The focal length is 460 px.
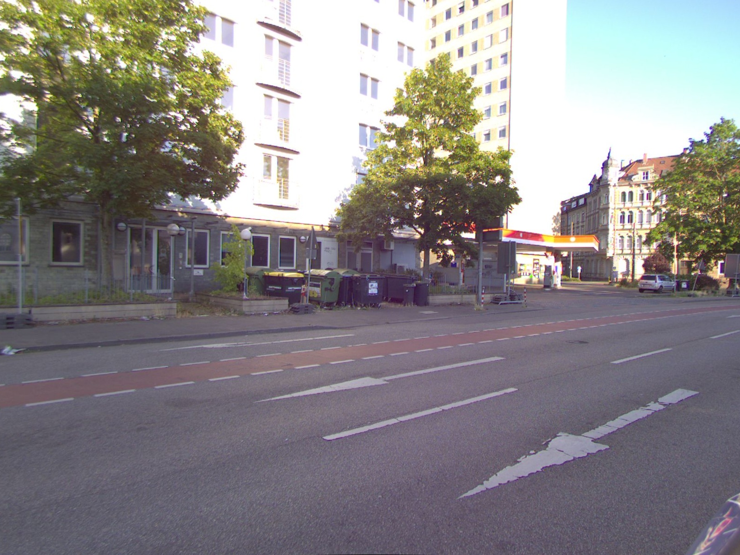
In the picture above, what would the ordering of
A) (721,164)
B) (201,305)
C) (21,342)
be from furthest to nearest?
(721,164) > (201,305) > (21,342)

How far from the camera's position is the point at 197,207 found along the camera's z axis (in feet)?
65.7

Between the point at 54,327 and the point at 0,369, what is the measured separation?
432cm

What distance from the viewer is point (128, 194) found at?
40.8ft

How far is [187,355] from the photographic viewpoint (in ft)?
28.2

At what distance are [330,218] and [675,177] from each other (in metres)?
39.7

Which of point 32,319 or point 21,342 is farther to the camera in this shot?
point 32,319

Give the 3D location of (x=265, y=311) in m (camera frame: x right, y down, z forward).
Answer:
(-3.56, 1.09, 15.65)

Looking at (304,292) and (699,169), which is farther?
(699,169)

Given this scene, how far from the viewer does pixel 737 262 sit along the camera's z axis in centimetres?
3911

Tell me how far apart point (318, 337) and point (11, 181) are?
346 inches

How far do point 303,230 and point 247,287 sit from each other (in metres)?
8.50

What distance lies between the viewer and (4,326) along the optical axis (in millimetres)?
10850

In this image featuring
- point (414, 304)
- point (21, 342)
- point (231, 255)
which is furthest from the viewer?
point (414, 304)

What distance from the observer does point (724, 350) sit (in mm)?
9379

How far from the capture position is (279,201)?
2209 cm

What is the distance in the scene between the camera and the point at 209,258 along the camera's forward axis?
808 inches

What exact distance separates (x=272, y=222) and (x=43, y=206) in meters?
9.48

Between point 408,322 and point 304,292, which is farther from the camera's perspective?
point 304,292

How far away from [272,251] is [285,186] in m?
4.26

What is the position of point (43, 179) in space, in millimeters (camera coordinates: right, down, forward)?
(-8681, -2512, 12247)

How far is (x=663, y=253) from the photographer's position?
46223 mm

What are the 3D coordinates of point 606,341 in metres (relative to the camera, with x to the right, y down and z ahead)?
(5.45, 1.41, 10.57)
